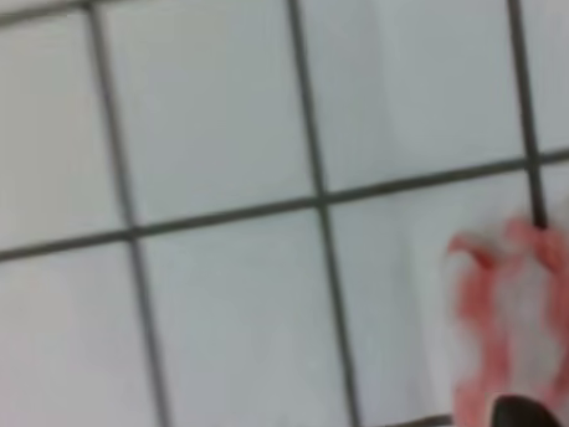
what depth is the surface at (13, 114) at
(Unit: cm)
15.1 centimetres

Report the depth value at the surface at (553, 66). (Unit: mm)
132 millimetres

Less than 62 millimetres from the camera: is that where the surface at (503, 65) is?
no

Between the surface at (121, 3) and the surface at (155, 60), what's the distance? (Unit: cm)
1.2 centimetres

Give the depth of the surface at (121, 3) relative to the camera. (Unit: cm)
14.5 centimetres

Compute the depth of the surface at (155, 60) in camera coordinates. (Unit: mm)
145 millimetres

